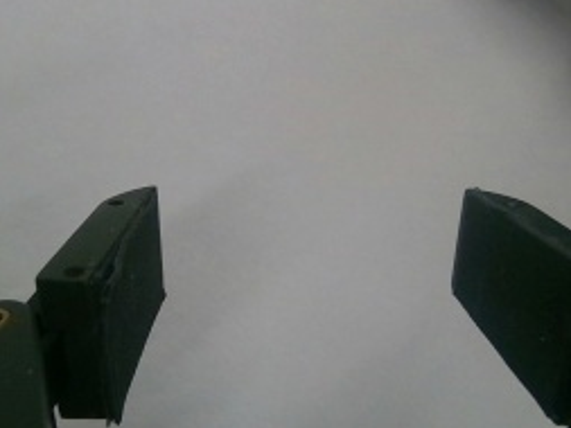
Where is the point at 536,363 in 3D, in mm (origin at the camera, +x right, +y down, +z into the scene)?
(43, 26, 86)

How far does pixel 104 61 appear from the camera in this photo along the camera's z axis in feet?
0.62

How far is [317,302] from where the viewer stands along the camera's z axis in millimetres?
176

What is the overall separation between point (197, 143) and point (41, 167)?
0.185ft

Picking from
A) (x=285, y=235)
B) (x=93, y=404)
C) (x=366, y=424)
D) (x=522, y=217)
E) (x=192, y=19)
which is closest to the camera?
(x=93, y=404)

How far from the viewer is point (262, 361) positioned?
15.8 cm

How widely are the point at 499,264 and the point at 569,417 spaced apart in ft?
0.09

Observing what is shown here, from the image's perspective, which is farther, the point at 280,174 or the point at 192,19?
the point at 192,19

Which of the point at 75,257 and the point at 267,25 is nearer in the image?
the point at 75,257

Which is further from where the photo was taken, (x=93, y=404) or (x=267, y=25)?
(x=267, y=25)

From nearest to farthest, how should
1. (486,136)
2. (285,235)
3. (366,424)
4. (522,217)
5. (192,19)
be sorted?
(522,217), (366,424), (285,235), (192,19), (486,136)

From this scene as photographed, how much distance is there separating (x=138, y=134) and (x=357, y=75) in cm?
11.7

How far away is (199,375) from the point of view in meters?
0.15

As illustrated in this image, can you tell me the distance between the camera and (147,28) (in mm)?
205

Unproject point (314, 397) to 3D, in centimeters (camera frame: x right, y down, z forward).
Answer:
(0.9, 6.0, 16.0)

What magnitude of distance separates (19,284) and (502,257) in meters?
0.13

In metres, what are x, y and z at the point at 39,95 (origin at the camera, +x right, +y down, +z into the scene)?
(-0.088, -0.042, 0.170)

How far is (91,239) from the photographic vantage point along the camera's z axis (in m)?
0.08

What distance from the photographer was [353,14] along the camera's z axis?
266 millimetres

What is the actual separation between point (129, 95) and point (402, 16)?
174mm

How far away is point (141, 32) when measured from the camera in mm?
202

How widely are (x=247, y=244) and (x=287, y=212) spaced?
0.02 meters

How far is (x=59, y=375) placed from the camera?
0.228ft
